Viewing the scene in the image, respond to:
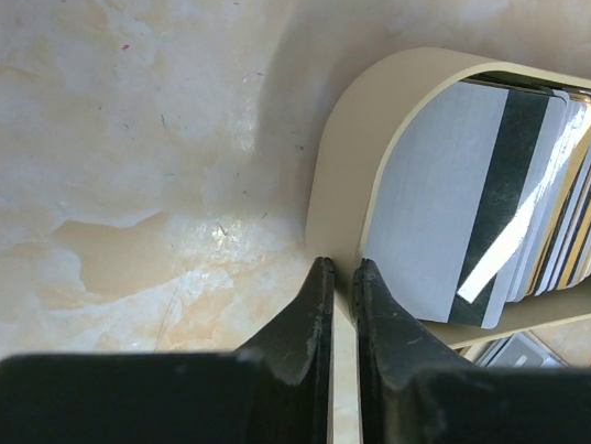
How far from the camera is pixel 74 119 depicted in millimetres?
131

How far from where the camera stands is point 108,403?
0.110 feet

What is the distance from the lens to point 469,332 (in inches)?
6.83

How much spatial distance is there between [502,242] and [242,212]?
3.53 inches

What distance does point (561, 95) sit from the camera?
143mm

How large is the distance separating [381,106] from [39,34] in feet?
0.285

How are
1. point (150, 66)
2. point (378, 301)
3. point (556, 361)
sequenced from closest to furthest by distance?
1. point (378, 301)
2. point (150, 66)
3. point (556, 361)

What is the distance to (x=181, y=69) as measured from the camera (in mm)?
135

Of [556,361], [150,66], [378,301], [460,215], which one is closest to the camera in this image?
[378,301]

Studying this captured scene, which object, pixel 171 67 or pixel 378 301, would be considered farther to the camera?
pixel 171 67

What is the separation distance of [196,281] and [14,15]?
3.57 inches

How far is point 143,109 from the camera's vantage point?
13.6 centimetres

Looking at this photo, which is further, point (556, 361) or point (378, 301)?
point (556, 361)

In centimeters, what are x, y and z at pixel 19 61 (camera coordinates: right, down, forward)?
(-6.6, -3.9, 12.1)

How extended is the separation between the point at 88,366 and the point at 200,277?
0.133 m

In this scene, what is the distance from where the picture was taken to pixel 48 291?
0.488 feet

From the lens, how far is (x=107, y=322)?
0.527 ft

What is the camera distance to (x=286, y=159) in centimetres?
15.9

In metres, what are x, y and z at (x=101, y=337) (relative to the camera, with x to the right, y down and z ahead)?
(-0.062, 0.037, 0.162)

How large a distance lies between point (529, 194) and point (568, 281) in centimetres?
7.9

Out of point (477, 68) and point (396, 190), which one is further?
point (396, 190)

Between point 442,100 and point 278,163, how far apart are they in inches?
2.22

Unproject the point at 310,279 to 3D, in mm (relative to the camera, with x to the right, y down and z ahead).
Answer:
(4, 14, 121)
